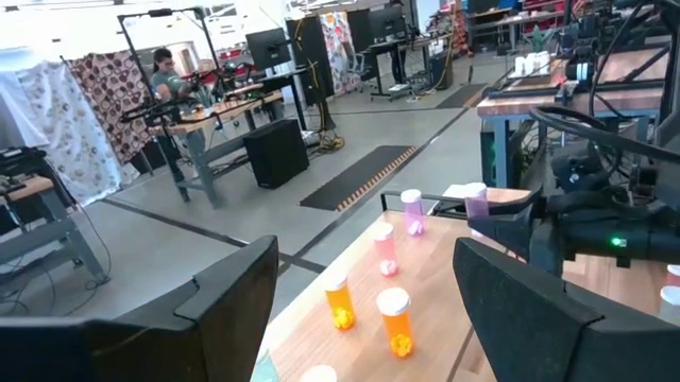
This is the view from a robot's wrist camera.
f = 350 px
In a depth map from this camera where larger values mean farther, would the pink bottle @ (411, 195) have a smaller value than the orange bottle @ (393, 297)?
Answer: no
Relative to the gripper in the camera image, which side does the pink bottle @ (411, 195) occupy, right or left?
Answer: right
